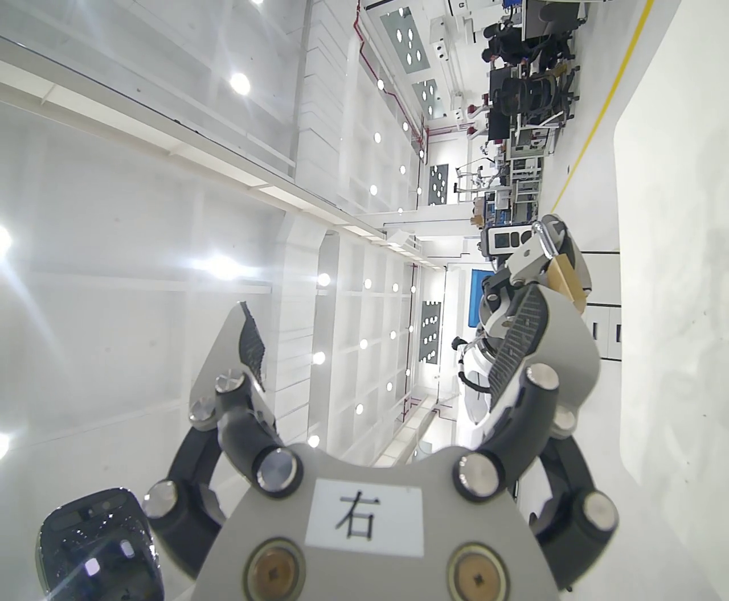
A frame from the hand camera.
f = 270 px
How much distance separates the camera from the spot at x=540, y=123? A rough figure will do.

I'd estimate 391 centimeters.

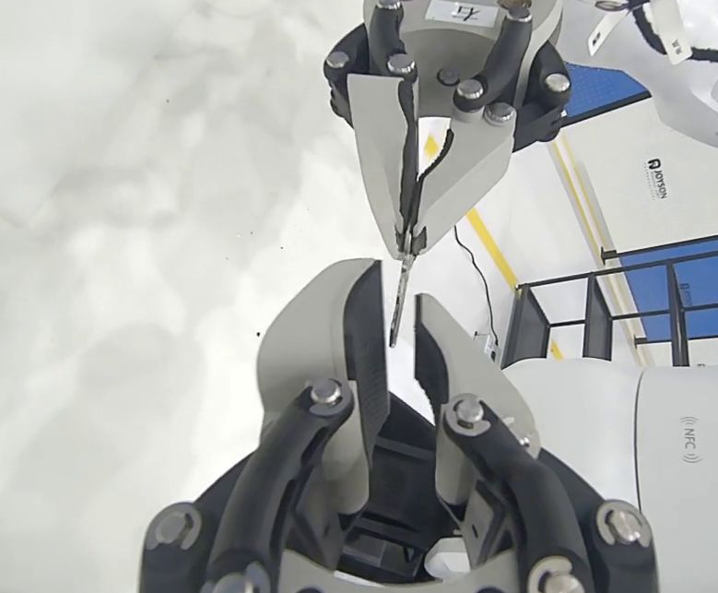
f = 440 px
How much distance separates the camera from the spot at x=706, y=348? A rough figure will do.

I'd estimate 315 centimeters.

